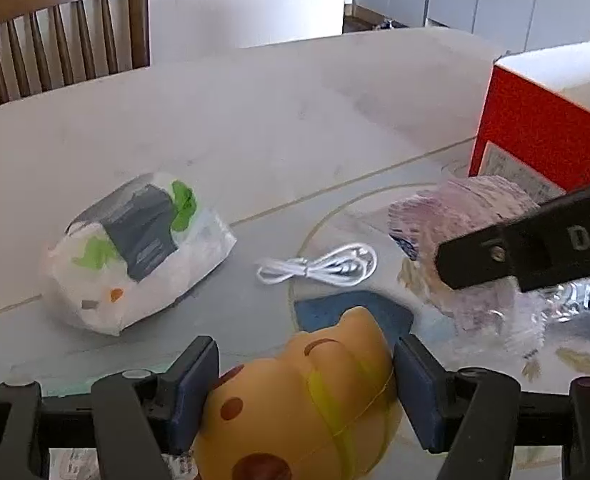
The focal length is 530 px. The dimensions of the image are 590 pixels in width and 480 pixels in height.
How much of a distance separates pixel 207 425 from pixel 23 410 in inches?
1.95

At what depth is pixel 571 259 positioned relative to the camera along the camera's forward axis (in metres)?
0.113

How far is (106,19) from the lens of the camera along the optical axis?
3.390ft

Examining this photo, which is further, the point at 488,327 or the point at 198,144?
the point at 198,144

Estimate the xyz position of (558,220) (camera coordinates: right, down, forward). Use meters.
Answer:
(0.061, -0.004, 0.114)

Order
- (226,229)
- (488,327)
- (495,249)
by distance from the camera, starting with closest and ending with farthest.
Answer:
(495,249) < (488,327) < (226,229)

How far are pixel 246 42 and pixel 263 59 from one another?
30.59 inches

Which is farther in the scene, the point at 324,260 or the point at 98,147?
the point at 98,147

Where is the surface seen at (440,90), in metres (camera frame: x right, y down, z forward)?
(0.160, -0.164, 0.563)

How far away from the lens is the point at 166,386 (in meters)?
0.114

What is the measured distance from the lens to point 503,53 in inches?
26.99

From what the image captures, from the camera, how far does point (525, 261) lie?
12.6cm

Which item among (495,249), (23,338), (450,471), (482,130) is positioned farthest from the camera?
(482,130)

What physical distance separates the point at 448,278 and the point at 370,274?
15.6cm

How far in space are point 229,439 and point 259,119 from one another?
404 millimetres

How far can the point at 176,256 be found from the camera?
1.039 feet

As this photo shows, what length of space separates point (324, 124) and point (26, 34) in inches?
31.85

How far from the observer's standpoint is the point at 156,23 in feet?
3.778

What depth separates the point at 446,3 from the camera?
2480 mm

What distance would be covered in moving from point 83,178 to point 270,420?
13.57 inches

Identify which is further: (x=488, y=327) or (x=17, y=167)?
(x=17, y=167)

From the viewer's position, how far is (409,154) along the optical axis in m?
0.454

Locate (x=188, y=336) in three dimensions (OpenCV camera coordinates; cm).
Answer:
(-6.0, 5.4, 29.5)
